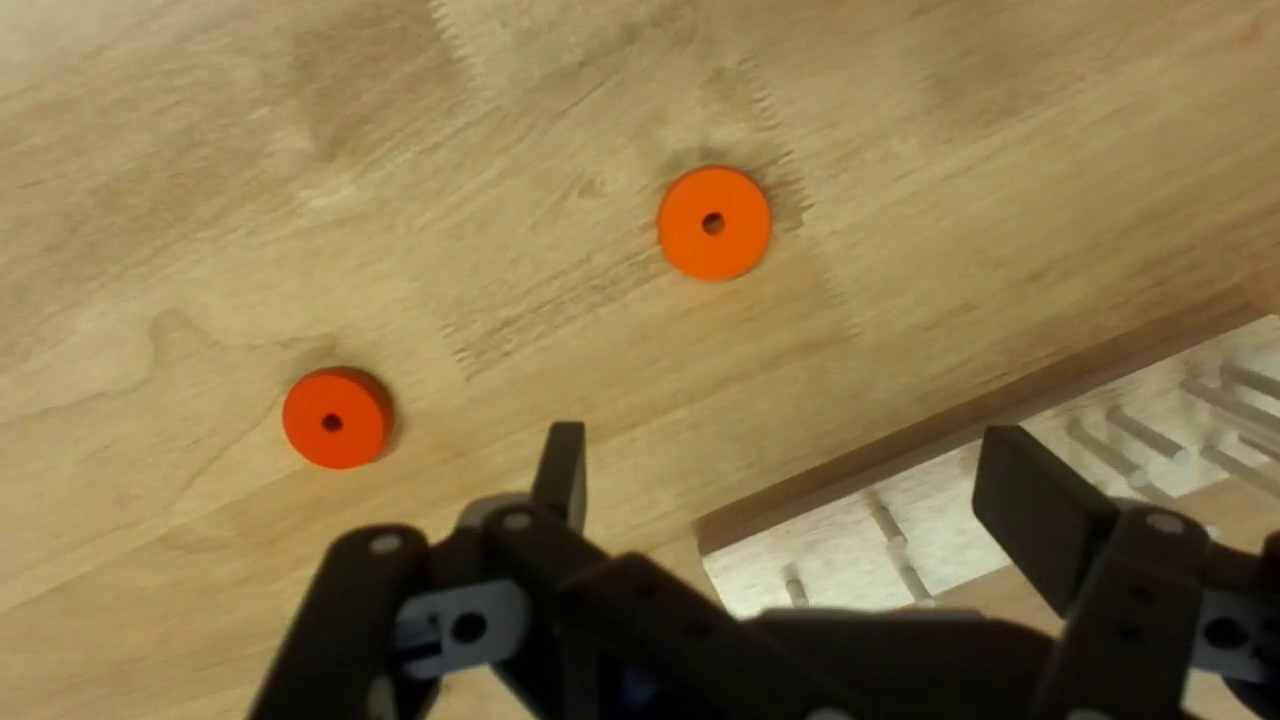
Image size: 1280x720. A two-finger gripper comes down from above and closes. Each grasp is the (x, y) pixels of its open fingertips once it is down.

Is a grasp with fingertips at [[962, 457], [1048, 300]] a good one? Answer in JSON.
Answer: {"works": false, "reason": "misses"}

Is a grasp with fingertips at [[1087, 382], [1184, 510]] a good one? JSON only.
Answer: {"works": true}

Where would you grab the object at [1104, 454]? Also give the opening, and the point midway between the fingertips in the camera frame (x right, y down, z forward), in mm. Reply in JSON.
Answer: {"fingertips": [[1090, 494], [1177, 407]], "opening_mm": 40, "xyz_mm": [168, 30, 252]}

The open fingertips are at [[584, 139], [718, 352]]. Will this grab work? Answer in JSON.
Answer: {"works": false, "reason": "slips"}

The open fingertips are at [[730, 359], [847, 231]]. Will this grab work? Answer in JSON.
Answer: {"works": false, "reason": "misses"}

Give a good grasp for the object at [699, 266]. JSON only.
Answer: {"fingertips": [[651, 283], [776, 156]]}

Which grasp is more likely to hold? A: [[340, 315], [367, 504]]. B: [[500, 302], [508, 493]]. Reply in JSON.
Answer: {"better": "A", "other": "misses"}

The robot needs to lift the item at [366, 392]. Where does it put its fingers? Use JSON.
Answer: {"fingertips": [[281, 355], [405, 470]]}

